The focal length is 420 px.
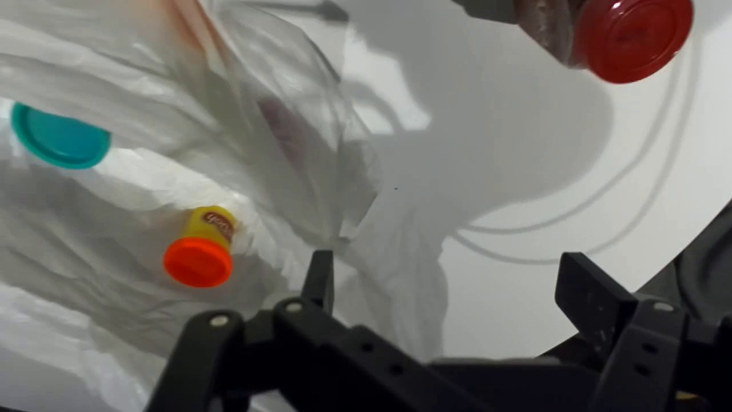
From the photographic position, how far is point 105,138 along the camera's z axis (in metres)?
0.259

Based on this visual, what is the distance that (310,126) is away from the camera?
302mm

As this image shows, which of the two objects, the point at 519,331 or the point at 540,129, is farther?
the point at 519,331

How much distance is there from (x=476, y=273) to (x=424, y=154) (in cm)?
16.5

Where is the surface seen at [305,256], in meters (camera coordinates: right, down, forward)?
(-0.057, 0.044, 0.382)

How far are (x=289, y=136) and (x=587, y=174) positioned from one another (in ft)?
0.838

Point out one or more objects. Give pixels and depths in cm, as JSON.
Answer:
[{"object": "teal lid", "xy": [63, 137], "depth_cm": 25.7}, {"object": "yellow tub", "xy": [200, 252], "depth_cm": 32.3}]

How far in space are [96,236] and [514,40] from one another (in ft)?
1.232

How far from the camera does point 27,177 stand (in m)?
0.327

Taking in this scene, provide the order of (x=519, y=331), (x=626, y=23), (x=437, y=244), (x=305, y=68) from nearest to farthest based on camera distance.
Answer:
1. (x=626, y=23)
2. (x=305, y=68)
3. (x=437, y=244)
4. (x=519, y=331)

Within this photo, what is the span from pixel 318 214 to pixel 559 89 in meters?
0.208

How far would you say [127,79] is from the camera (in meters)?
0.186

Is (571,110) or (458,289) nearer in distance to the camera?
(571,110)

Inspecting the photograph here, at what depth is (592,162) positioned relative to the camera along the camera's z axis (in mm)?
356

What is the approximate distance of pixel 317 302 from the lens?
0.124 m

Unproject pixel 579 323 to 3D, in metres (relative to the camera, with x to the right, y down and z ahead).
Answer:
(0.073, 0.039, 0.145)

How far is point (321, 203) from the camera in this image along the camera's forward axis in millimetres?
341

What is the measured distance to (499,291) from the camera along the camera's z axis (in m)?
0.463
